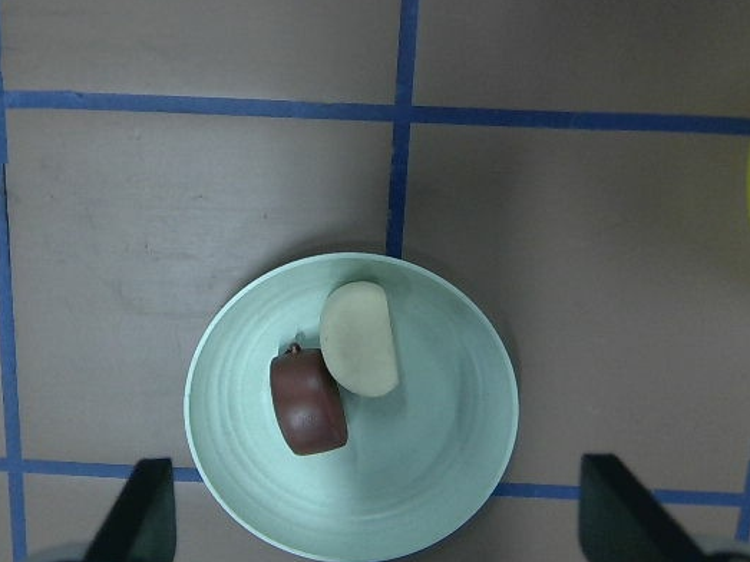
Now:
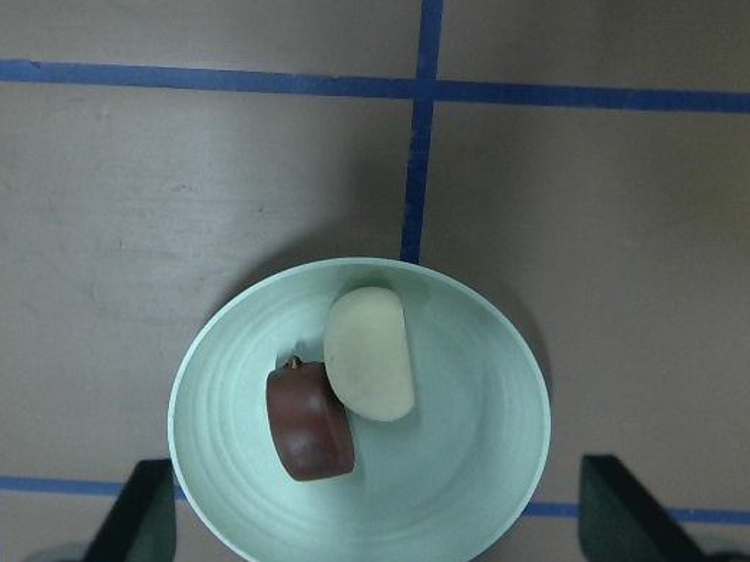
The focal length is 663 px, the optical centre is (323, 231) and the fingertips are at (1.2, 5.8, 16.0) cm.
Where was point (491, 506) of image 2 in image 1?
[469, 483]
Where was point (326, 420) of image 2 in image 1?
[322, 400]
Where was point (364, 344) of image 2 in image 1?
[353, 327]
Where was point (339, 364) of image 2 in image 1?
[332, 344]
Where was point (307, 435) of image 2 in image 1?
[306, 413]
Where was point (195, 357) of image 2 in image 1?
[209, 342]
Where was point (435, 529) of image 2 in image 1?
[421, 506]
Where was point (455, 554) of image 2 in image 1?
[437, 529]
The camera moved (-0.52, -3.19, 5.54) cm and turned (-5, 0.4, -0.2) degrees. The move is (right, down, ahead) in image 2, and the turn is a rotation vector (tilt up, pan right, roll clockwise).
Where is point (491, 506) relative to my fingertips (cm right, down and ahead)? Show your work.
Same point in image 1: (469, 483)
Lens distortion: small
With the camera's turn undone = (469, 483) rotated by (5, -0.4, 0.2) degrees = (459, 419)
Parallax in y = 419 - 506 = -87 px
Pixels from centre = 419 - 231 = 188 px
Depth = (focal length * move down - pixels from centre * move ahead) / parallax = (663 * (-3.19) - 188 * 5.54) / (-87) = (-2114.97 - 1041.52) / (-87) = -3156.49 / (-87) = 36.3 cm
Right of the camera = (x - centre x) * depth / focal length = (491 - 323) * 36.3 / 663 = 9.2 cm
Down from the camera = (y - centre y) * depth / focal length = (506 - 231) * 36.3 / 663 = 15.1 cm
Offset = (right, down, depth) - fingertips = (9.2, 15.1, 36.3) - (1.2, 5.8, 16.0) = (8.0, 9.3, 20.3) cm
Between the fingers? no
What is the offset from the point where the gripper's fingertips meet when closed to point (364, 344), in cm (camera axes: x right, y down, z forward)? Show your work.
Same point in image 1: (353, 327)
Lens distortion: small
With the camera's turn undone = (353, 327) rotated by (5, -0.4, 0.2) degrees = (348, 269)
Parallax in y = 269 - 344 = -75 px
Pixels from centre = 269 - 231 = 38 px
Depth = (focal length * move down - pixels from centre * move ahead) / parallax = (663 * (-3.19) - 38 * 5.54) / (-75) = (-2114.97 - 210.52) / (-75) = -2325.49 / (-75) = 31.0 cm
Right of the camera = (x - centre x) * depth / focal length = (364 - 323) * 31.0 / 663 = 1.9 cm
Down from the camera = (y - centre y) * depth / focal length = (344 - 231) * 31.0 / 663 = 5.3 cm
Offset = (right, down, depth) - fingertips = (1.9, 5.3, 31.0) - (1.2, 5.8, 16.0) = (0.7, -0.5, 15.0) cm
Between the fingers? no
